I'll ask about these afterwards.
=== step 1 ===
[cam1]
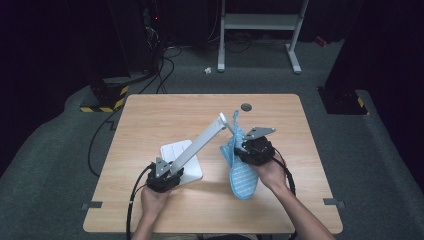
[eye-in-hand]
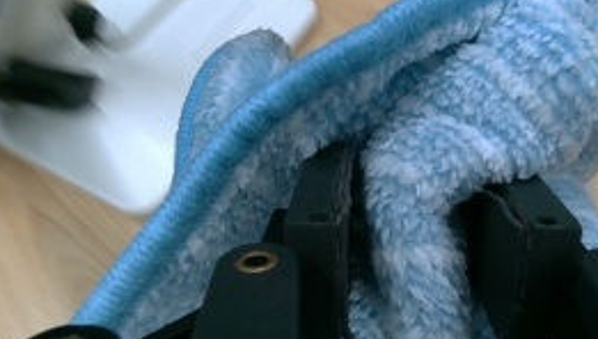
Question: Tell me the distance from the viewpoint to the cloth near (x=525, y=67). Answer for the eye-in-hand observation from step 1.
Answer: 8.3 centimeters

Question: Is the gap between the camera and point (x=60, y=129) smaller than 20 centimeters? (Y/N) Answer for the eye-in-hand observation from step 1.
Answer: N

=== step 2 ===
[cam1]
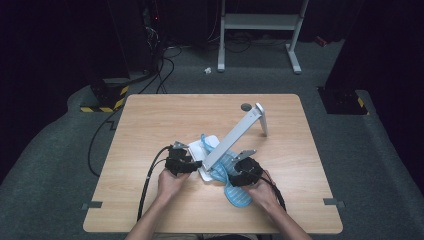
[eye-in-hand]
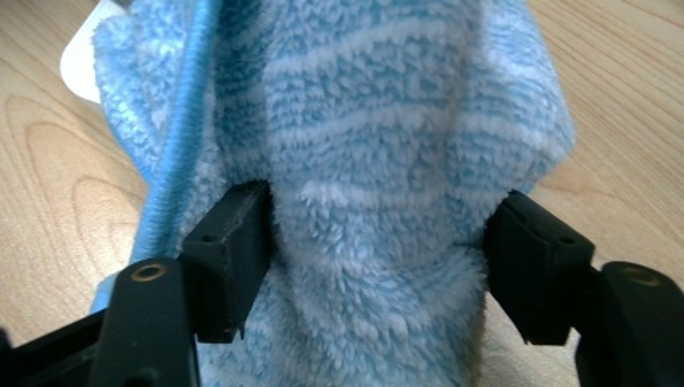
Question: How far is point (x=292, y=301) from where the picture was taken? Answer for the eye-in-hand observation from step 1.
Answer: 6.4 centimeters

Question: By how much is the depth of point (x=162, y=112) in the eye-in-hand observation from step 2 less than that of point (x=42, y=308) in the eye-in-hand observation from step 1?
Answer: 14.5 centimeters

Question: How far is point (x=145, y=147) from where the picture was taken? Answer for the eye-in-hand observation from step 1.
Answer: 26.9 centimeters

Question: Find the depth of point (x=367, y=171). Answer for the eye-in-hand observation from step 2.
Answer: 7.0 centimeters

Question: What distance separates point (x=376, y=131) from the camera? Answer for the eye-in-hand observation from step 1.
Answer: 9.5 centimeters

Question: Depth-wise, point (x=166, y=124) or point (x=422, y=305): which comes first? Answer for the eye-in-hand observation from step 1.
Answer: point (x=422, y=305)

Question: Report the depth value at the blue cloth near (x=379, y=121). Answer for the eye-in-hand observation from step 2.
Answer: 6.9 centimeters

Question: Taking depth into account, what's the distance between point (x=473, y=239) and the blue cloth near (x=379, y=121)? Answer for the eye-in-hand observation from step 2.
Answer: 3.7 centimeters

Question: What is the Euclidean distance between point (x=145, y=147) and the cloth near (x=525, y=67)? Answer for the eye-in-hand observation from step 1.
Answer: 22.0 centimeters

